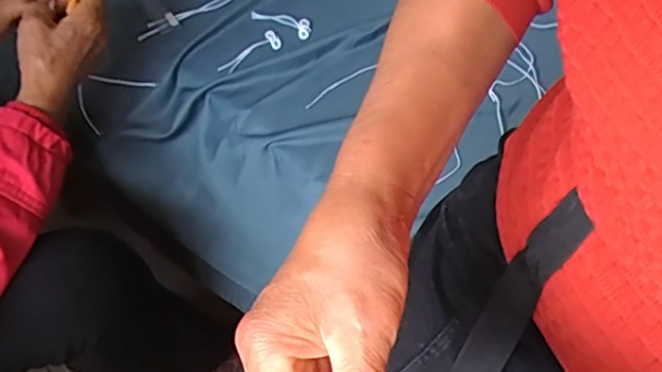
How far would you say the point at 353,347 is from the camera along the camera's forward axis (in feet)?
0.832

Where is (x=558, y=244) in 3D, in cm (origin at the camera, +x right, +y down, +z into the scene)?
(14.2, 3.6, 36.0)

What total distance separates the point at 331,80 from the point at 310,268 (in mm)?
481

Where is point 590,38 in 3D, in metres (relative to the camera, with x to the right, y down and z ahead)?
(0.126, -0.071, 0.278)

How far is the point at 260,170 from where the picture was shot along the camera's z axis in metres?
0.710

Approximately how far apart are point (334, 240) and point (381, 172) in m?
0.043

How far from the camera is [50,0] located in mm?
607

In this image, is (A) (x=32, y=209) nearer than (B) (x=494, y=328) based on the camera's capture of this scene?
No

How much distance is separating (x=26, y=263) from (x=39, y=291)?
28mm

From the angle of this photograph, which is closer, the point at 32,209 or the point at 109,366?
the point at 32,209

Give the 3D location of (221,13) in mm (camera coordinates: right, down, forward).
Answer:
(-139, -220, 749)

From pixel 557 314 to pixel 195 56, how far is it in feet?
1.723

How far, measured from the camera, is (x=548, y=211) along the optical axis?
0.376 m

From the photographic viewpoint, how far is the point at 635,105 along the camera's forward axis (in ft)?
0.838

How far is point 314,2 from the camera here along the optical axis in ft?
2.538

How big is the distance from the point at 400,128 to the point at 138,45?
0.511 meters

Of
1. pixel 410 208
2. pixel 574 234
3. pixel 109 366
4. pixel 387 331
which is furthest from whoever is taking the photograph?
pixel 109 366

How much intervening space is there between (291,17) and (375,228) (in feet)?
1.789

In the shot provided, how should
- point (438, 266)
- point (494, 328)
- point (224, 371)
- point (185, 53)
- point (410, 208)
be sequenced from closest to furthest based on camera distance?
1. point (410, 208)
2. point (494, 328)
3. point (438, 266)
4. point (185, 53)
5. point (224, 371)

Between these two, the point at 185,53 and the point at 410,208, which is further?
the point at 185,53

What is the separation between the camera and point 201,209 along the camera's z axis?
74.6 cm

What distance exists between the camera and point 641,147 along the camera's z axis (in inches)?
10.21

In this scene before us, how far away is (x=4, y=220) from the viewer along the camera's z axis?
534mm
